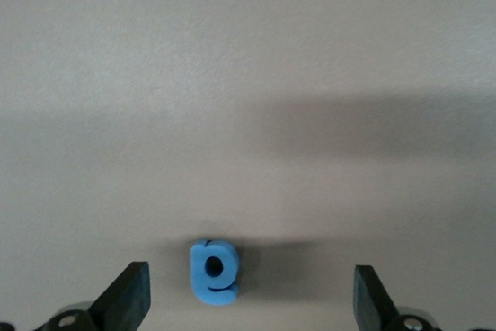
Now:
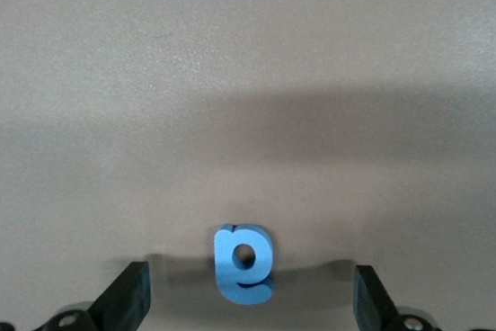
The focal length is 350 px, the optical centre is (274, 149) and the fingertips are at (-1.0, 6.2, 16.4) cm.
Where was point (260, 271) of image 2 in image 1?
[227, 278]
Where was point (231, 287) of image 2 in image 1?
[203, 290]
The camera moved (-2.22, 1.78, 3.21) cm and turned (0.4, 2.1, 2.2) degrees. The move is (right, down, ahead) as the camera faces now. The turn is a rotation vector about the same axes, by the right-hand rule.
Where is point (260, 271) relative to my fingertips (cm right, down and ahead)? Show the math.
In image 1: (227, 278)
Lens distortion: small
With the camera's turn undone = (227, 278) rotated by (-0.4, -2.1, -2.2) degrees = (219, 283)
Shift in x = 219 - 260 = -41 px
Pixels from centre = 219 - 274 = -55 px
Depth = (focal length · move right - pixels from centre · move ahead) / shift = (350 · (-2.22) - (-55) · 3.21) / (-41) = (-777 - (-176.55)) / (-41) = -600.45 / (-41) = 14.6 cm
Right of the camera = (x - centre x) · depth / focal length = (260 - 274) · 14.6 / 350 = -0.6 cm
Down from the camera = (y - centre y) · depth / focal length = (271 - 149) · 14.6 / 350 = 5.1 cm
From the fingertips = (right, down, depth) - fingertips = (-0.6, 5.1, 14.6) - (-1.0, 6.2, 16.4) = (0.4, -1.1, -1.8) cm
Is that point where the fingertips would close? maybe
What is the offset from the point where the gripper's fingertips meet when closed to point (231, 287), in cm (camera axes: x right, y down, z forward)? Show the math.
In image 1: (203, 290)
Lens distortion: small
With the camera's turn undone = (203, 290) rotated by (-0.4, -2.1, -2.2) degrees = (195, 297)
Shift in x = 195 - 231 = -36 px
Pixels from centre = 195 - 274 = -79 px
Depth = (focal length · move right - pixels from centre · move ahead) / shift = (350 · (-2.22) - (-79) · 3.21) / (-36) = (-777 - (-253.59)) / (-36) = -523.41 / (-36) = 14.5 cm
Right of the camera = (x - centre x) · depth / focal length = (231 - 274) · 14.5 / 350 = -1.8 cm
Down from the camera = (y - centre y) · depth / focal length = (287 - 149) · 14.5 / 350 = 5.7 cm
From the fingertips = (right, down, depth) - fingertips = (-1.8, 5.7, 14.5) - (-1.0, 6.2, 16.4) = (-0.8, -0.5, -1.9) cm
Is that point where the fingertips would close? yes
